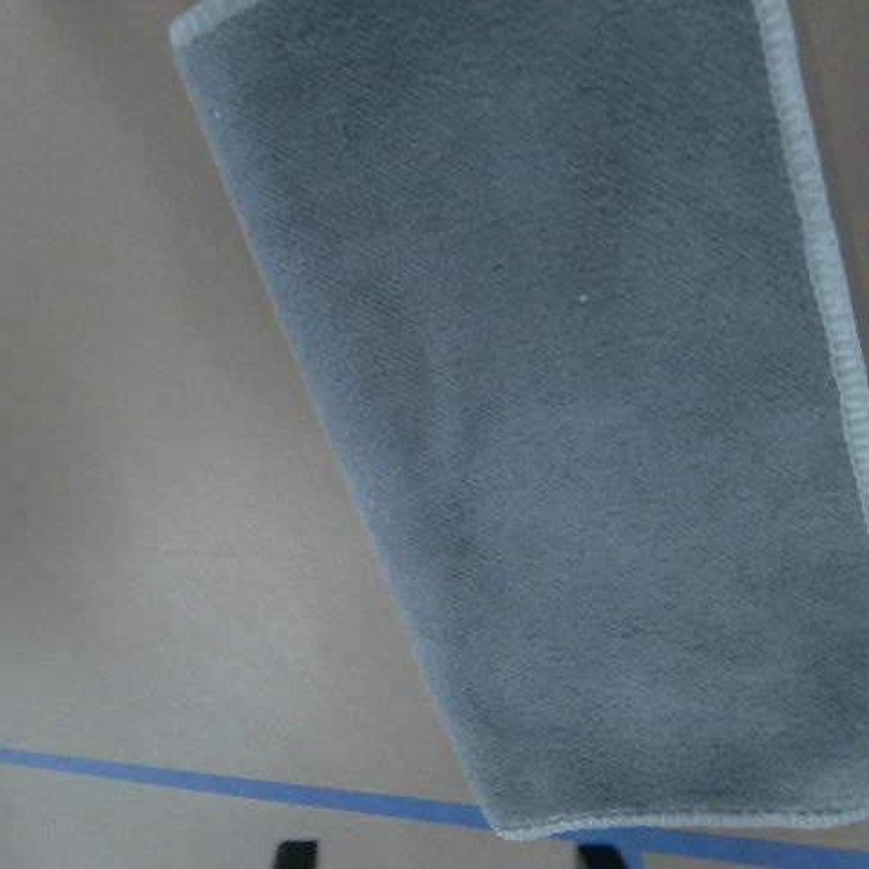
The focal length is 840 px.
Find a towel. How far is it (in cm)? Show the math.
Pixel: (538, 225)
Edge pixels: (336, 451), (856, 340)
Size in pixels = sqrt((856 - 336)^2 + (451 - 340)^2) = 532 px
Real size ≈ 14.2 cm
Depth = focal length * real size / size in pixels = 840 * 14.2 / 532 = 22.4 cm
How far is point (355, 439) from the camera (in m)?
0.254
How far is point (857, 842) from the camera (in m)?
0.239
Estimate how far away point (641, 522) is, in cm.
22.6
